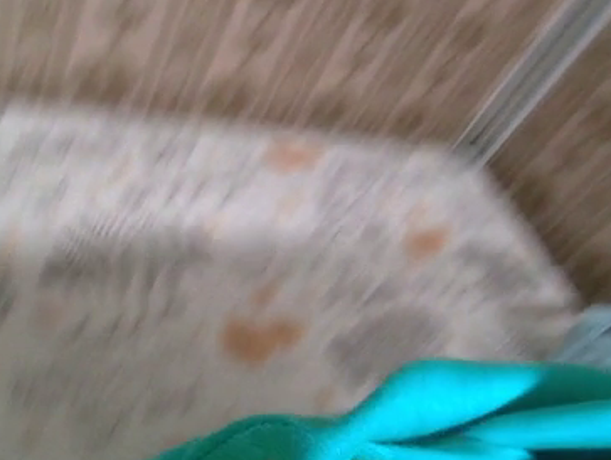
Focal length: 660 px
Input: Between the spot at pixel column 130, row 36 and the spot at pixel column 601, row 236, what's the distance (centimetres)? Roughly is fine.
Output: 62 cm
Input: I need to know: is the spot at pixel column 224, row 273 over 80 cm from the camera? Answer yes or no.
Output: No
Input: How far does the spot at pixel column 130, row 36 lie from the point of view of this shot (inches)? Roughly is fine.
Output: 24 in
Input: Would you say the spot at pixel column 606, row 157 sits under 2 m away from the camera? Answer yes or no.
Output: Yes
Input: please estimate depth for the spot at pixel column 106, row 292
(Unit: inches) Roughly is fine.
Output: 20 in
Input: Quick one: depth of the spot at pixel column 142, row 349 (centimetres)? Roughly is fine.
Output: 48 cm
